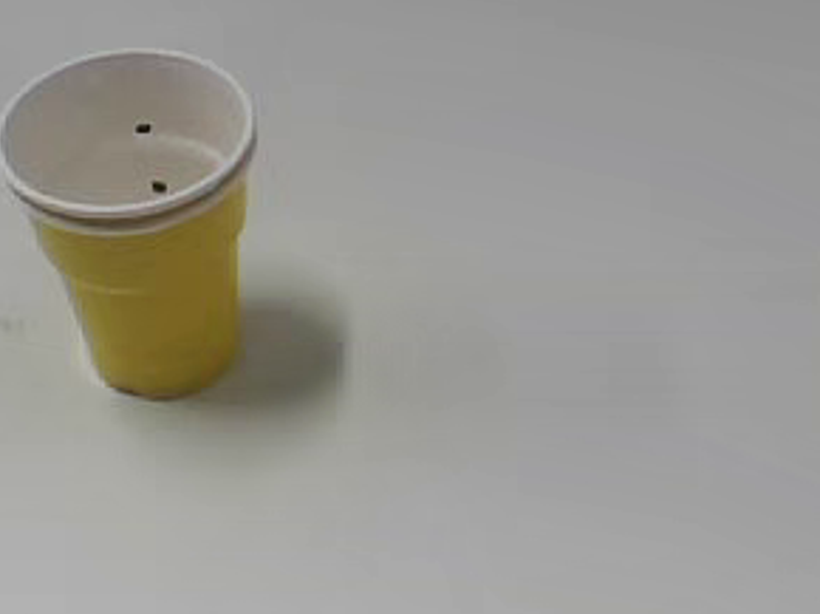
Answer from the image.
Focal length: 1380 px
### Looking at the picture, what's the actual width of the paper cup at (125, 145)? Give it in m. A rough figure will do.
0.06 meters

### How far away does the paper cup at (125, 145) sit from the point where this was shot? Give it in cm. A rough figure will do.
41 centimeters

